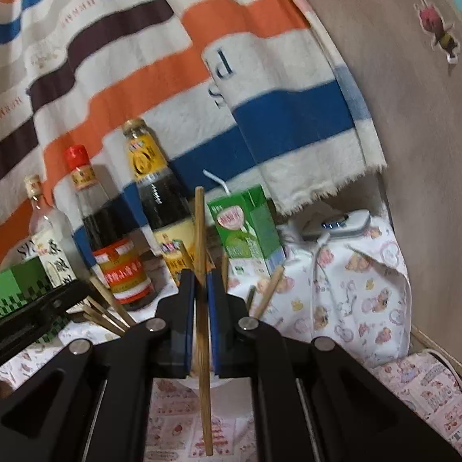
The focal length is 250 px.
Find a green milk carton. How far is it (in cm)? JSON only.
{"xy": [243, 220], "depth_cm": 28.1}
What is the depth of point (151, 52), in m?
0.300
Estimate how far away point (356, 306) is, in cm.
26.9
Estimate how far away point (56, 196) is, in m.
0.351
